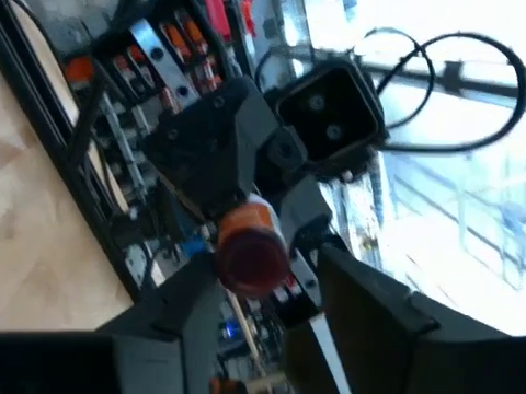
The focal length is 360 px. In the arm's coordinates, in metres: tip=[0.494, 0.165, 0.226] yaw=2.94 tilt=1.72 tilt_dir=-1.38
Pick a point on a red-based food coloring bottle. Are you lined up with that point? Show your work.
Red-based food coloring bottle: at (251, 251)
Going straight down, the gripper lands: left of the picture
Gap right in the picture ≈ -0.006 m (measured parallel to the ground, though from here the point appears right of the landing spot)
Gap up in the picture ≈ -0.017 m
Picture right, in the arm's axes = (cos(yaw), sin(yaw)) = (cos(2.94), sin(2.94)) = (-0.980, 0.200)
Picture up, in the arm's axes = (-sin(yaw), cos(yaw)) = (-0.200, -0.980)
Move = gap right · picture right + gap up · picture up = -0.006 · (-0.980, 0.200) + (-0.017) · (-0.200, -0.980) = (0.009, 0.015) m
Target = tip + move = (0.494, 0.165) + (0.009, 0.015) = (0.503, 0.180) m
Distance to move = √(0.009² + 0.015²) = 0.017 m
Lined up (within 0.02 m)? 0.017 < 0.02, so yes
